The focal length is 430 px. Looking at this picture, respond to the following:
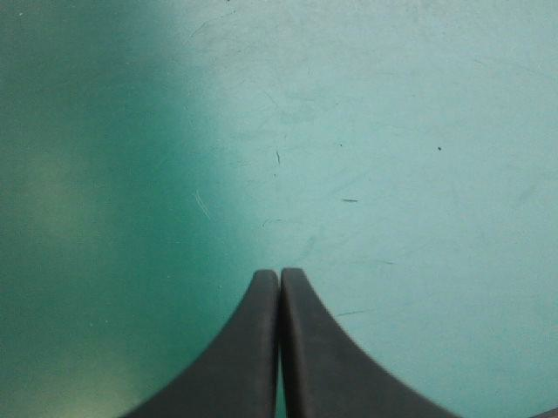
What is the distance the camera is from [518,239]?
0.24m

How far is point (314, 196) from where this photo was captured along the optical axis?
256 millimetres

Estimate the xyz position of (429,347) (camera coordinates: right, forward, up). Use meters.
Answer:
(0.078, 0.220, -0.081)

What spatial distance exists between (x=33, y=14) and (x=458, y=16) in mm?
307

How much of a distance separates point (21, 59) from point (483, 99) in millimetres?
312

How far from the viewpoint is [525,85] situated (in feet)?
0.94

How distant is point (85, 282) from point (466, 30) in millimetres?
296

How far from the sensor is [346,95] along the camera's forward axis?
28.6cm

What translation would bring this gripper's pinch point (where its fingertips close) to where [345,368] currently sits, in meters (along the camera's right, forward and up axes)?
(0.010, -0.049, 0.002)

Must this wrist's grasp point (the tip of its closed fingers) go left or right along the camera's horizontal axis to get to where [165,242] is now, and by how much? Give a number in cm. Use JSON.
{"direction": "left", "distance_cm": 6.4}

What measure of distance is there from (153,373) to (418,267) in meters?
0.15

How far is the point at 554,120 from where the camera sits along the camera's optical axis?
275 millimetres

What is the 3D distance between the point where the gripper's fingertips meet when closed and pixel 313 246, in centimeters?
12.5

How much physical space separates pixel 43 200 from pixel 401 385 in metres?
0.25

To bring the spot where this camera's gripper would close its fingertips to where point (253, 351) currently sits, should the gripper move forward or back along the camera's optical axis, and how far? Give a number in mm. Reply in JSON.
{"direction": "back", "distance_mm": 43}

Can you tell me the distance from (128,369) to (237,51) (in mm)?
210

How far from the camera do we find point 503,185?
0.842ft

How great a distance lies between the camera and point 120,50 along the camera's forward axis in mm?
303

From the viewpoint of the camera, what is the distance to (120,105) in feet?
0.93

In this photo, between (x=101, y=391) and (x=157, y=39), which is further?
(x=157, y=39)

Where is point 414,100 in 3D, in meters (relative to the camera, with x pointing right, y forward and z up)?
(0.091, 0.283, 0.057)

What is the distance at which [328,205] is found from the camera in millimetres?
253

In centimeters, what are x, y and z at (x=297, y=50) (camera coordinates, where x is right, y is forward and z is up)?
(1.6, 30.2, 9.6)
